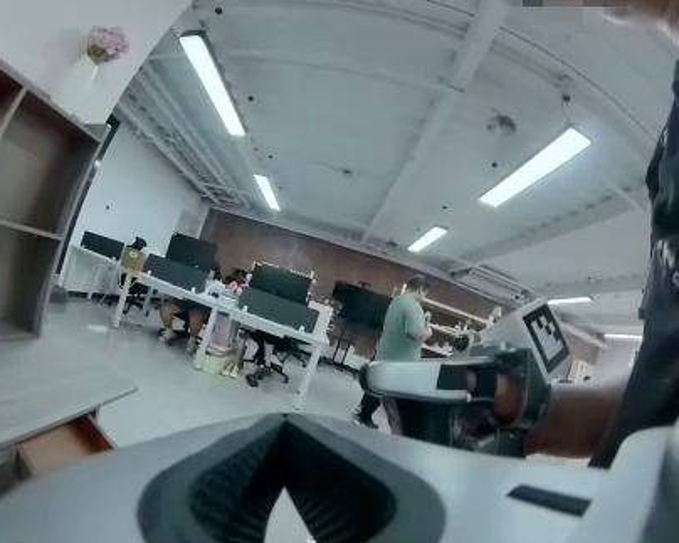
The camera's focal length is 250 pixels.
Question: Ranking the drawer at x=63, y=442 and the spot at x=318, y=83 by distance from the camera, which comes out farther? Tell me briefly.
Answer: The spot at x=318, y=83, it's more distant.

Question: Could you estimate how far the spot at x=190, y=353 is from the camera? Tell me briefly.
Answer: It's 2.44 m away.

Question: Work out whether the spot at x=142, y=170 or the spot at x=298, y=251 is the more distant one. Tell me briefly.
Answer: The spot at x=298, y=251 is farther.

